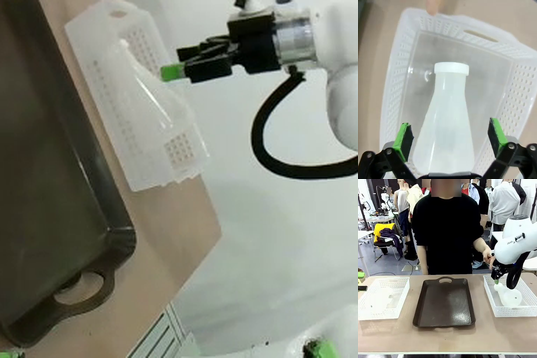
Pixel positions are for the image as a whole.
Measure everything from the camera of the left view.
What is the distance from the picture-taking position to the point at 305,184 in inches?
68.11

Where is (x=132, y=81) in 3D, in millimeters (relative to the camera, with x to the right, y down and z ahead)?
(-64, -135, 692)

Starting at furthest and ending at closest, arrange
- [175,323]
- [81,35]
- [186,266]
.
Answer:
[175,323] → [186,266] → [81,35]

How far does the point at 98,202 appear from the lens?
0.62m

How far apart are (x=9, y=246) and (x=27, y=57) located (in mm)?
252

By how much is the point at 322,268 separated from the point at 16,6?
1.51 m

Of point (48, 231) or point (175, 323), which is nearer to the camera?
point (48, 231)

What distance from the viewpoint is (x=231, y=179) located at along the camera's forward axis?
1.78 meters

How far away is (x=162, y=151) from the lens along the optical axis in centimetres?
72.2

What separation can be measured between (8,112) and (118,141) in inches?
9.43

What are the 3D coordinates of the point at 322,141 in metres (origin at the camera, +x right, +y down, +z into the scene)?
(0.485, -0.128, 1.668)

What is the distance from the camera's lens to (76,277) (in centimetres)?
52.0

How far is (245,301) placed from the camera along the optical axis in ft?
6.16

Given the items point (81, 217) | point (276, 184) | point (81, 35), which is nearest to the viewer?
point (81, 217)

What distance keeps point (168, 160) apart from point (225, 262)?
1.20 metres

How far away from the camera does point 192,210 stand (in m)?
0.95

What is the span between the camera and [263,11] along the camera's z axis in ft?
2.19

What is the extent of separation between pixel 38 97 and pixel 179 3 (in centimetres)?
120.6

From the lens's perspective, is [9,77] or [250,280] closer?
[9,77]

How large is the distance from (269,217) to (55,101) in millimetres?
1300

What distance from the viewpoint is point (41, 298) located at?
45.5 centimetres

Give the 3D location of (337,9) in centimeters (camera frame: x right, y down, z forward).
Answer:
(21.1, -22.6, 62.6)

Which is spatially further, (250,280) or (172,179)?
(250,280)
